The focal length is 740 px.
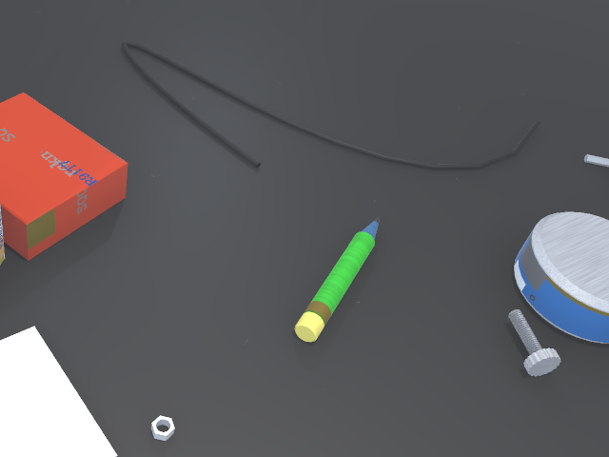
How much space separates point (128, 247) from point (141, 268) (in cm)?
1.8

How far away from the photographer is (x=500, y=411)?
1.324 ft

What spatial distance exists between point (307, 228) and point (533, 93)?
29.4 cm

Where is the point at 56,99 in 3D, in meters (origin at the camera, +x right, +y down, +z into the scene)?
(-0.173, -0.090, 0.508)

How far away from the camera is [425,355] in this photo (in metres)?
0.42

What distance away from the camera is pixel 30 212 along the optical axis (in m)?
0.39

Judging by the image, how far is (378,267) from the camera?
461 mm

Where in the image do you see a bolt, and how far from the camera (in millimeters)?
(537, 356), 416 millimeters

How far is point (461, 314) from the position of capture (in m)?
0.45

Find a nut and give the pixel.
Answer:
[165,422]

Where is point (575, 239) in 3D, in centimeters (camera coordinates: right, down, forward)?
(16.7, 0.7, 46.6)

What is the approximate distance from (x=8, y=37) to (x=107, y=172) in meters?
0.20

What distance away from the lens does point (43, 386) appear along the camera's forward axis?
0.35m

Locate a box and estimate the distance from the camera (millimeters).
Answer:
(49, 175), 411 millimeters

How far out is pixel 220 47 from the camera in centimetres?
60.1

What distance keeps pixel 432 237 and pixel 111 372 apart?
0.754 feet

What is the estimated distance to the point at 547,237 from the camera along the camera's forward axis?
0.46 m
